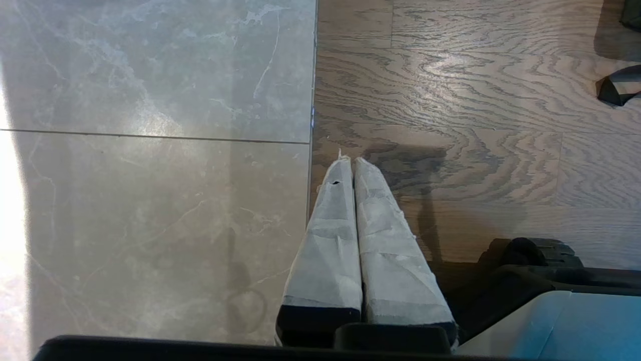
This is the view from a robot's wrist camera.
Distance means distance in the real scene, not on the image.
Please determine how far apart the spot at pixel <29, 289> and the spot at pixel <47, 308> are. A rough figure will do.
My estimate is 50 mm.
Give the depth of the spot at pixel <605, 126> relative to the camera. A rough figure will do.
The depth is 551 mm.
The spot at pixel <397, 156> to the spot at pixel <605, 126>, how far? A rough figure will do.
Looks like 357 mm.
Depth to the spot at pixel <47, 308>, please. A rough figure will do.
About 620 mm.
